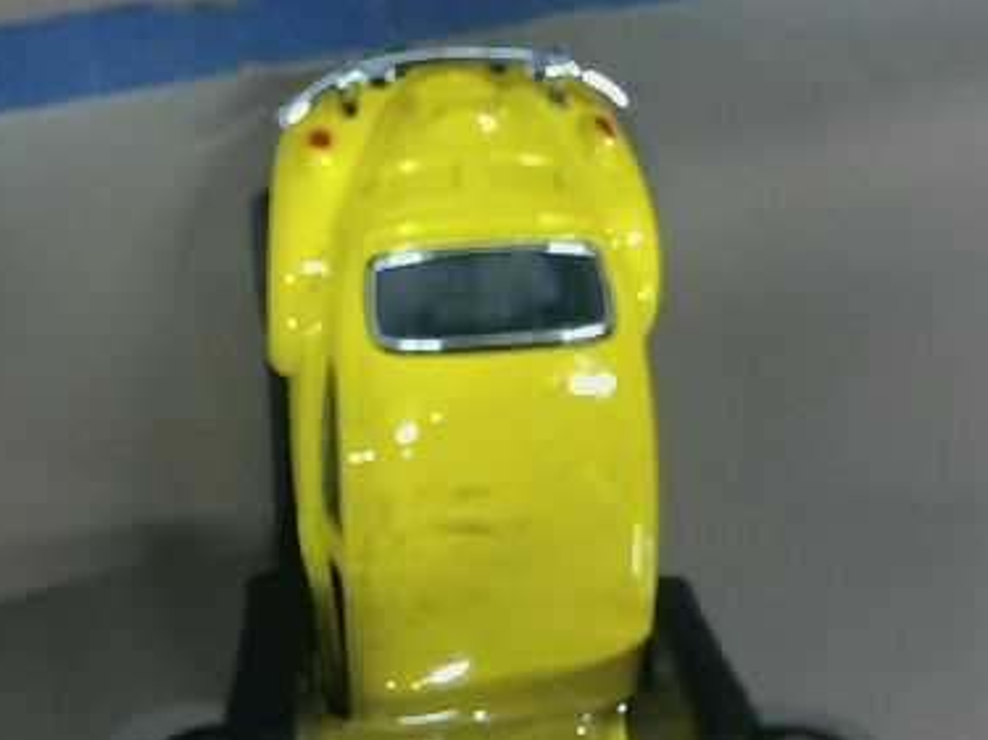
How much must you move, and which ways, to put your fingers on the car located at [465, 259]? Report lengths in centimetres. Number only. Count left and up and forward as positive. (+0.2, +5.5, -2.2)
